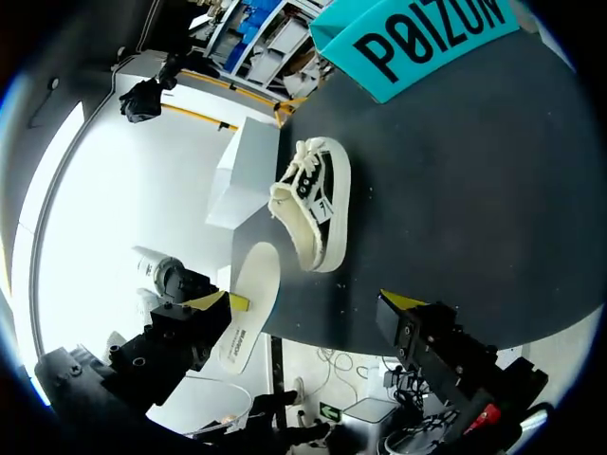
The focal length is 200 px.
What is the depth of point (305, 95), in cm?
222.4
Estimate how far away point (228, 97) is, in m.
1.84
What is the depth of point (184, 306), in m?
0.08
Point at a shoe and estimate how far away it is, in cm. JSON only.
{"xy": [310, 196], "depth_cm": 30.5}
